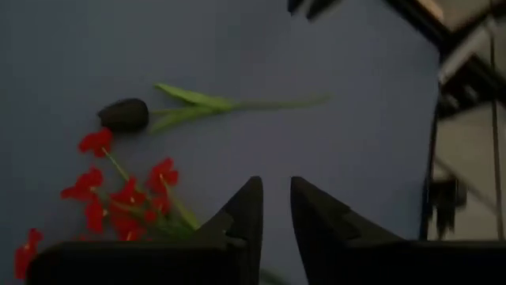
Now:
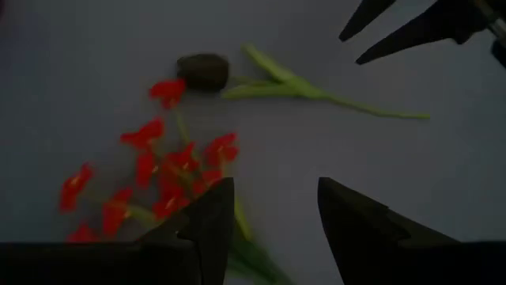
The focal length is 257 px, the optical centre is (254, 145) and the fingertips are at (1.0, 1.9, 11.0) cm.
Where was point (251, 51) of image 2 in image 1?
[163, 86]
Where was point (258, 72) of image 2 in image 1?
[175, 101]
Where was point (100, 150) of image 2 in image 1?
[44, 211]
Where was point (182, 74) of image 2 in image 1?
[105, 124]
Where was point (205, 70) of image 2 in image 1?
[125, 114]
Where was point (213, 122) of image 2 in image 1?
[148, 155]
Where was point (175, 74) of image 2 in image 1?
[98, 126]
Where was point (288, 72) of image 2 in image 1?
[198, 95]
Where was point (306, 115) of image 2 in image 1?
[228, 125]
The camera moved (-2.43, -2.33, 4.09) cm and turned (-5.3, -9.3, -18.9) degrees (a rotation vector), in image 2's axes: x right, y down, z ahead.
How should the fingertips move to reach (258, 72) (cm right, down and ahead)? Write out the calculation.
Same point in image 1: (175, 101)
Lens distortion: small, but the shift is too small to rely on once the turn is undone
Depth ≈ 26.9 cm
Right of the camera = (x - centre x) · depth / focal length = (258 - 254) · 26.9 / 257 = 0.4 cm
Down from the camera = (y - centre y) · depth / focal length = (72 - 145) · 26.9 / 257 = -7.6 cm
From the fingertips = (right, down, depth) - fingertips = (0.4, -7.6, 26.9) - (1.0, 1.9, 11.0) = (-0.6, -9.5, 15.9) cm
If I closed now, would that point be between the fingertips? no
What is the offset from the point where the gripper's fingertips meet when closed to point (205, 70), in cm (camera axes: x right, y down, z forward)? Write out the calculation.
Same point in image 1: (125, 114)
Lens distortion: small, but the shift is too small to rely on once the turn is undone
Depth ≈ 22.5 cm
Right of the camera = (x - centre x) · depth / focal length = (205 - 254) · 22.5 / 257 = -4.3 cm
Down from the camera = (y - centre y) · depth / focal length = (70 - 145) · 22.5 / 257 = -6.6 cm
From the fingertips = (right, down, depth) - fingertips = (-4.3, -6.6, 22.5) - (1.0, 1.9, 11.0) = (-5.3, -8.5, 11.5) cm
If I closed now, would that point be between the fingertips? no
